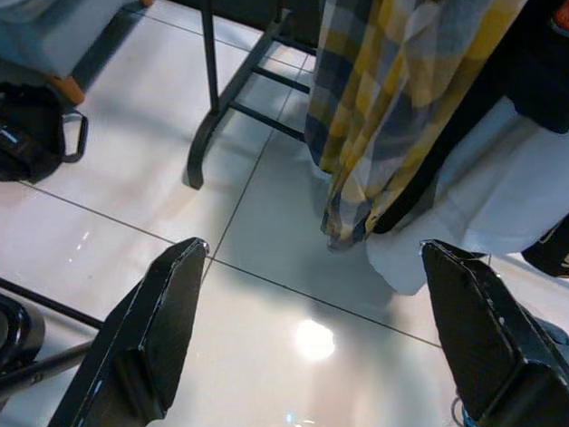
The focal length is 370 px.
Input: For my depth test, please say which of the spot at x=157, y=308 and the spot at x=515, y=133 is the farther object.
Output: spot at x=515, y=133
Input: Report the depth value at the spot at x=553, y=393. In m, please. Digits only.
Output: 0.064
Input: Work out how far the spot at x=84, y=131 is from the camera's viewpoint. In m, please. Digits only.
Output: 0.821
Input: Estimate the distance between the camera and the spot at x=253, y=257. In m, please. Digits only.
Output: 0.755
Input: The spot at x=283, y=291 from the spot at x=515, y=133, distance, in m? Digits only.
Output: 0.530
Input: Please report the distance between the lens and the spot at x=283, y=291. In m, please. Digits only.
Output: 0.733
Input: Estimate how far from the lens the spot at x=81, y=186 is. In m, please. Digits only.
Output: 0.787
